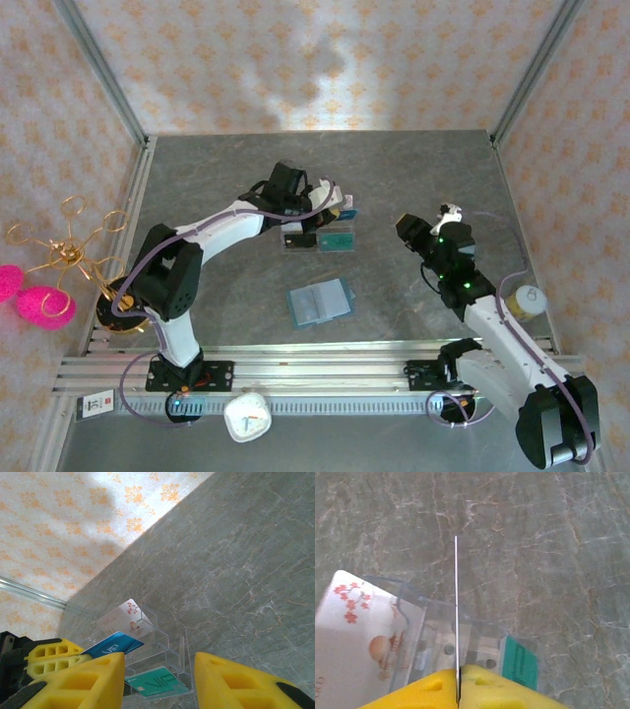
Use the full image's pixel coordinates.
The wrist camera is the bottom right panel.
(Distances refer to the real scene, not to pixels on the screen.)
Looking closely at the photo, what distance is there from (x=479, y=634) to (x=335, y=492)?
0.22 m

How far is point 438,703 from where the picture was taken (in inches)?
2.80

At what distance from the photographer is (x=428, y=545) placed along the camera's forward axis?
0.919 feet

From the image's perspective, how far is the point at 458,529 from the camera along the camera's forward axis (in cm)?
28.4

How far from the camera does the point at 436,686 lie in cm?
8.0

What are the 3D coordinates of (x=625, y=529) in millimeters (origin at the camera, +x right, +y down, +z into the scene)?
(133, -53, 268)

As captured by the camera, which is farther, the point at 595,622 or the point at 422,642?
the point at 595,622

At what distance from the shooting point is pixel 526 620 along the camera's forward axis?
24.2 centimetres

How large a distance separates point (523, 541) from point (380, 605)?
0.15 metres

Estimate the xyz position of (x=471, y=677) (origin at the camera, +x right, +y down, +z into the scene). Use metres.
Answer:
(0.000, 0.023, 0.083)

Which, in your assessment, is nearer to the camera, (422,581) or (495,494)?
(422,581)

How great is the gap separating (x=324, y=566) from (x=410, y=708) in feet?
0.81

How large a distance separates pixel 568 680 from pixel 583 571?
0.290 feet

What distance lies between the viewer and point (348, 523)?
30.0 centimetres

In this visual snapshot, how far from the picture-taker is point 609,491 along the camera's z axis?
11.28 inches

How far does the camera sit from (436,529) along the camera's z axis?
287 millimetres

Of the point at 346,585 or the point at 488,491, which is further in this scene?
the point at 488,491
